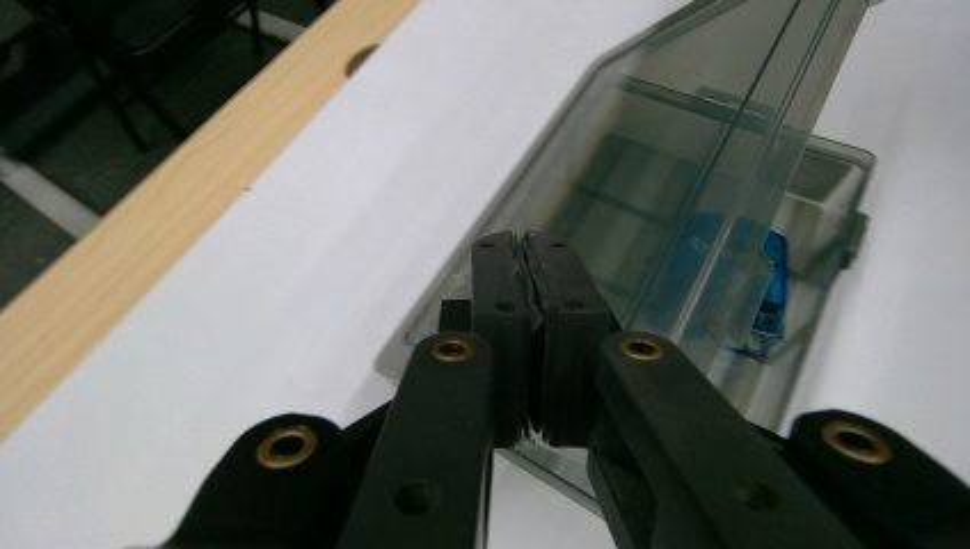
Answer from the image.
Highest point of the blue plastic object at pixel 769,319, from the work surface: 24 mm
